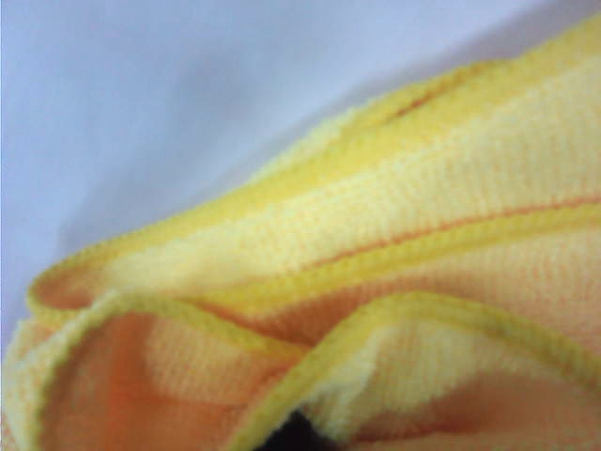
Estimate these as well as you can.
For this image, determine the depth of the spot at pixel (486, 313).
0.092 meters.
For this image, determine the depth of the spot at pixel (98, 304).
0.098 meters.
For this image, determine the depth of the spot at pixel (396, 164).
0.093 meters.
